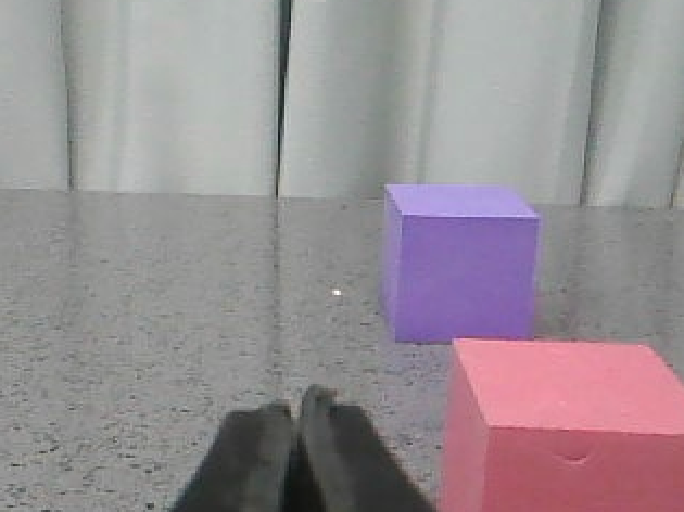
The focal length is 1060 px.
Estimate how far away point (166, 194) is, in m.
0.739
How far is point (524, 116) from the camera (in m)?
0.720
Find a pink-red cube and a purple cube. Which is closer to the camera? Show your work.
Pink-red cube: pixel (583, 482), depth ≈ 26.7 cm
Purple cube: pixel (461, 259), depth ≈ 46.7 cm
Depths: 26.7 < 46.7
Answer: pink-red cube
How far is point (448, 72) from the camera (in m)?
0.721
